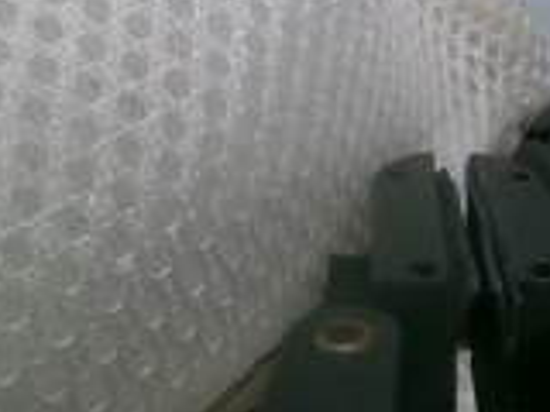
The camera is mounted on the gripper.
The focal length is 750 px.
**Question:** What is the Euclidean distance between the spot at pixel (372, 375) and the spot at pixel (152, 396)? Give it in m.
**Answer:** Somewhere around 0.024m.

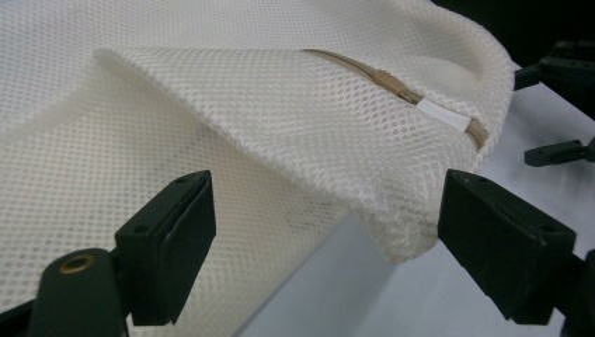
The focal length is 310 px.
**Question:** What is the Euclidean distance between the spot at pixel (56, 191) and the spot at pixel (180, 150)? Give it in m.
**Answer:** Somewhere around 0.072m.

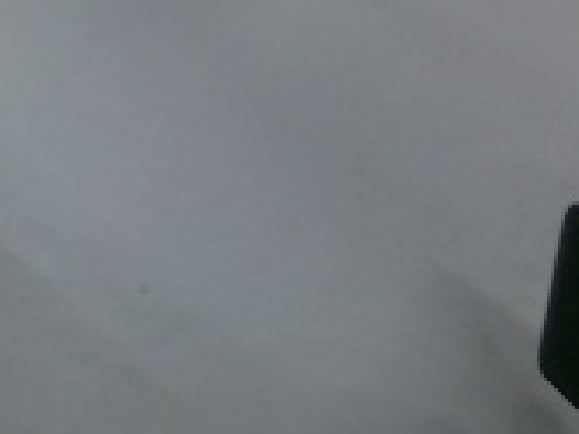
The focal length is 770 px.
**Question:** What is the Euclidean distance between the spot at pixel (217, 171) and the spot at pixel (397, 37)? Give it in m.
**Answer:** Somewhere around 0.038m.

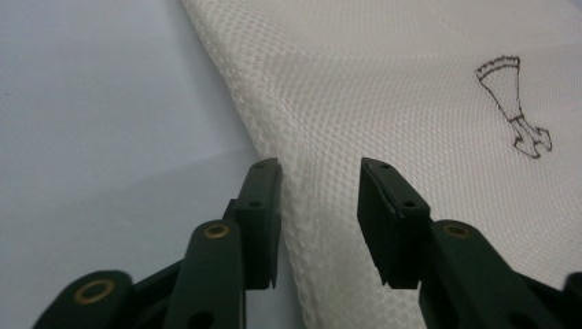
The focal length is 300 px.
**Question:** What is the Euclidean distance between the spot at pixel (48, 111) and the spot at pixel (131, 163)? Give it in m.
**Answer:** Somewhere around 0.035m.

